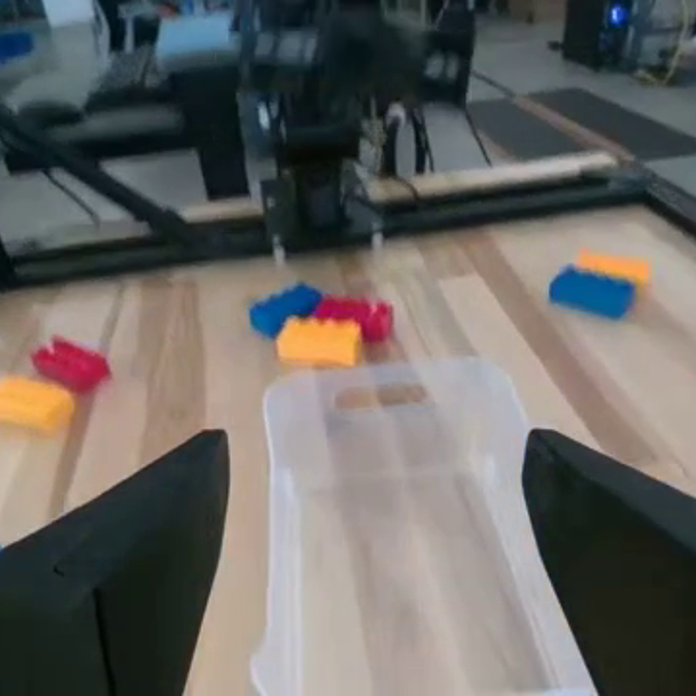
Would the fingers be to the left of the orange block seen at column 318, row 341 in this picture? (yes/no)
no
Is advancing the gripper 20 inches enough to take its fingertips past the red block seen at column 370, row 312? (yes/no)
yes
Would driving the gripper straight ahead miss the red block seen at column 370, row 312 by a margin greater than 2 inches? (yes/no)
yes
